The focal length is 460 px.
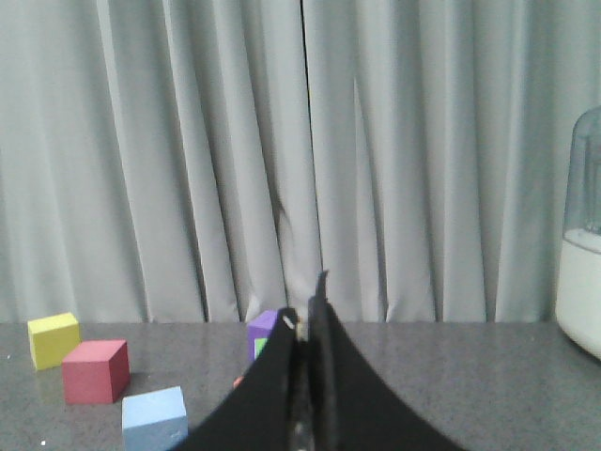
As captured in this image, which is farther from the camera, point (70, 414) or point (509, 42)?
point (509, 42)

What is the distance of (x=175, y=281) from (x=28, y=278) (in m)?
0.279

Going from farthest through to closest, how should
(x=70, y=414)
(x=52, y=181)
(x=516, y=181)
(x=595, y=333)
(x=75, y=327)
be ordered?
(x=52, y=181), (x=516, y=181), (x=75, y=327), (x=595, y=333), (x=70, y=414)

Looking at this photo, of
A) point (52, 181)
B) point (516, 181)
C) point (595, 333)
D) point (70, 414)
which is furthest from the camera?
point (52, 181)

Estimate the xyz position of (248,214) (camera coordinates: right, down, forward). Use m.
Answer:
(-0.084, 0.000, 0.793)

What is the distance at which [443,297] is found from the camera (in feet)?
2.688

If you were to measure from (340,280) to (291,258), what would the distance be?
95 mm

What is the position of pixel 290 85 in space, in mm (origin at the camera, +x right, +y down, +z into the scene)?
(-11, -209, 746)

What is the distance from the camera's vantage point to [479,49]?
2.443 ft

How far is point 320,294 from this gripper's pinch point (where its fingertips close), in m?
0.013

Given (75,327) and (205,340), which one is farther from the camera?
(205,340)

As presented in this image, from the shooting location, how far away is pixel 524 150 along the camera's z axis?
0.748m

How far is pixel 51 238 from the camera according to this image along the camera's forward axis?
85.0 centimetres

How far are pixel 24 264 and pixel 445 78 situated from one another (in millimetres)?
802

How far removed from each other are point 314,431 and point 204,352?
0.661 m

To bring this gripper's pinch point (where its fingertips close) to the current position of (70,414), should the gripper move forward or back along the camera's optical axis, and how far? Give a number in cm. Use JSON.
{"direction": "forward", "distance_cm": 45.5}

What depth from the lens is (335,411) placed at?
2.80 inches

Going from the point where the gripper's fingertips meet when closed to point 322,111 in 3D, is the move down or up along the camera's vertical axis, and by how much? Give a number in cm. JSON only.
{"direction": "up", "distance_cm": 19.9}

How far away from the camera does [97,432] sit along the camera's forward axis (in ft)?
1.752

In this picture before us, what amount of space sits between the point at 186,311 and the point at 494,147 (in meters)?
0.603

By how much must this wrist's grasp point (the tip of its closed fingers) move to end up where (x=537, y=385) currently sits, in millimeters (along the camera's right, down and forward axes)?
(310, 191, 492)

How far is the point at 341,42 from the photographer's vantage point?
736mm

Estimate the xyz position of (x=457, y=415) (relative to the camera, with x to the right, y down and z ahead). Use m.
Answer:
(0.189, 0.236, 0.549)

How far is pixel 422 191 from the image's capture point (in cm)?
78.2

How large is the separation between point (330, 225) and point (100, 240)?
40.8 cm

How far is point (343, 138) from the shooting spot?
0.771 meters
